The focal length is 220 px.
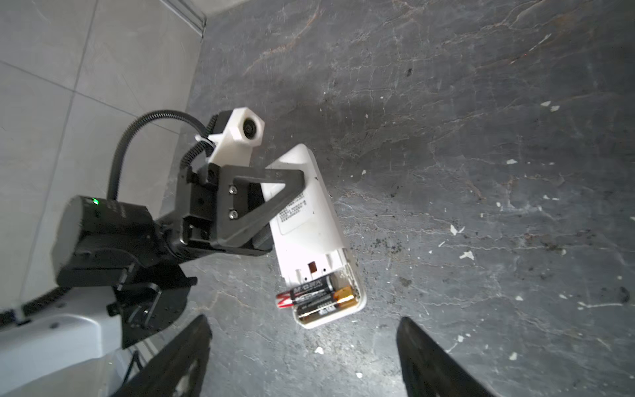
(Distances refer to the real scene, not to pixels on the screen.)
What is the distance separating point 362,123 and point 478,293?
0.21 metres

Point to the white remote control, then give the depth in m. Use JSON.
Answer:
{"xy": [309, 220], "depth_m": 0.164}

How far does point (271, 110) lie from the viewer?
1.260 ft

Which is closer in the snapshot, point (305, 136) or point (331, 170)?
point (331, 170)

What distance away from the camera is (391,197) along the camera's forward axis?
25.8cm

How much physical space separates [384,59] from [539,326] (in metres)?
0.30

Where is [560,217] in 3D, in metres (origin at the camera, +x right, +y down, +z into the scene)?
(0.213, 0.014, 0.185)

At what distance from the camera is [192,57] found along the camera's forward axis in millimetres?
611

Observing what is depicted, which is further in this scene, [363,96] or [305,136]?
[305,136]

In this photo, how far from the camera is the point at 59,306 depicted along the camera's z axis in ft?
0.54

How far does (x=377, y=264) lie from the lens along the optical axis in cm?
25.6

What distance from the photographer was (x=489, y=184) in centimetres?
21.2

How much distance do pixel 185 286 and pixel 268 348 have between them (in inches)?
6.36

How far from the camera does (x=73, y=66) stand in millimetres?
440

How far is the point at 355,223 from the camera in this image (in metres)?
0.28

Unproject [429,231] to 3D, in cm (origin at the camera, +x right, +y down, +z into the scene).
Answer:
(13.1, 3.2, 23.3)

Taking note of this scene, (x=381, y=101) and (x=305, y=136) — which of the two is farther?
(x=305, y=136)

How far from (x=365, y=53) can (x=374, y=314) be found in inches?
12.28
